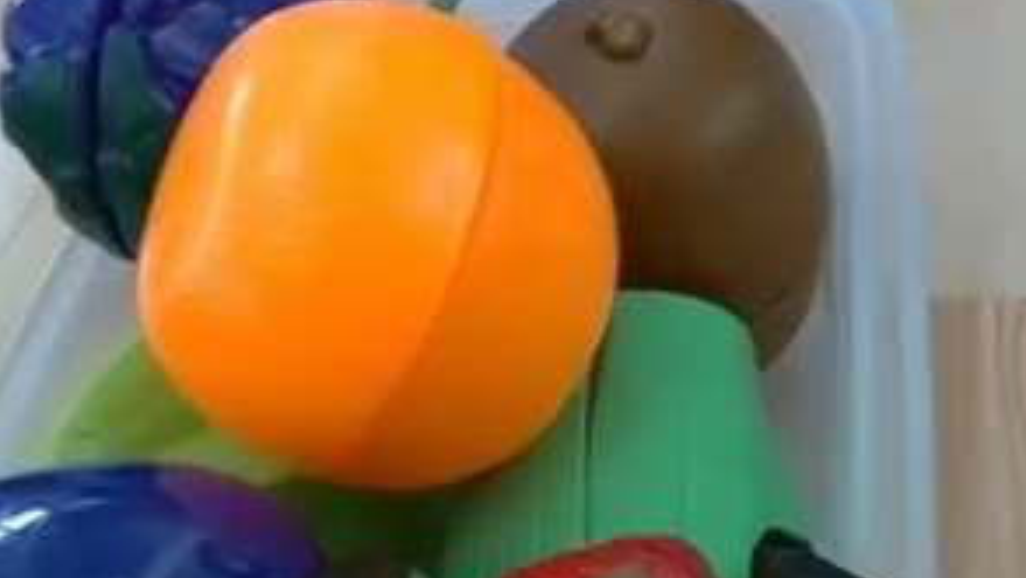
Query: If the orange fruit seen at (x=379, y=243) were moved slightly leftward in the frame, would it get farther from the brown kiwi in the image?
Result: Yes
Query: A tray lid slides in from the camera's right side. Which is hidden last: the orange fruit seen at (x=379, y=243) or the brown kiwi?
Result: The orange fruit
